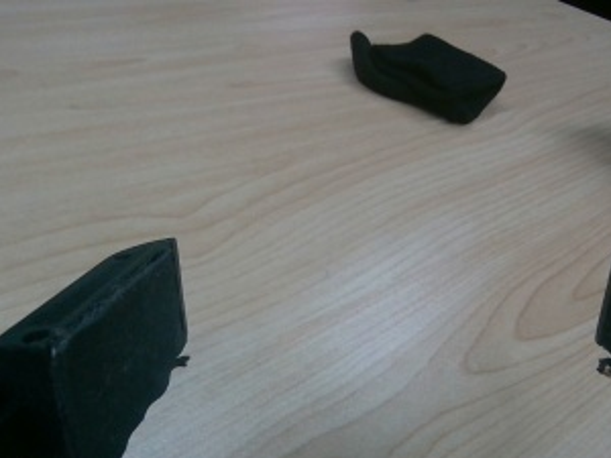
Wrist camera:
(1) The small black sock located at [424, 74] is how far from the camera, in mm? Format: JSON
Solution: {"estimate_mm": 278}
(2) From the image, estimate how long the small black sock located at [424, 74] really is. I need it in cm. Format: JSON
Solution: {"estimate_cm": 10.3}
